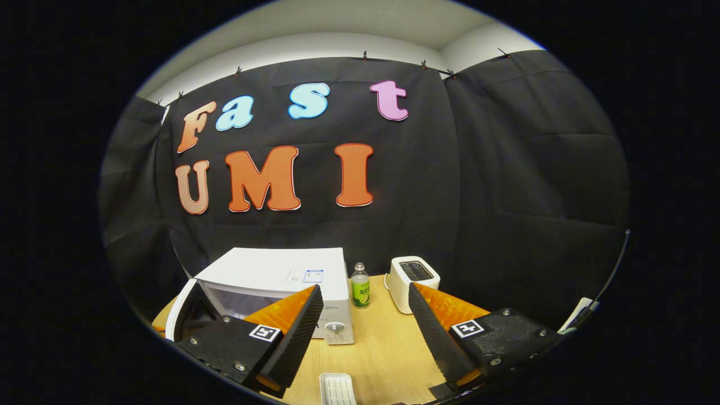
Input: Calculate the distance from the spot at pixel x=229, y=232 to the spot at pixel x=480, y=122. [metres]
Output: 1.427 m.
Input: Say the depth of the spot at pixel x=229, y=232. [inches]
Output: 27.4 in.
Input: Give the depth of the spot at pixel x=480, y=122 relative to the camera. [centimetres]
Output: 69.1 cm.
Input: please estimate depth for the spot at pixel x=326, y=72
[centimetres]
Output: 65.6 cm.
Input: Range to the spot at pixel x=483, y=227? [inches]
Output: 29.2 in.
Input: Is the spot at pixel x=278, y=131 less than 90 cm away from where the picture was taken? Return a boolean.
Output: True
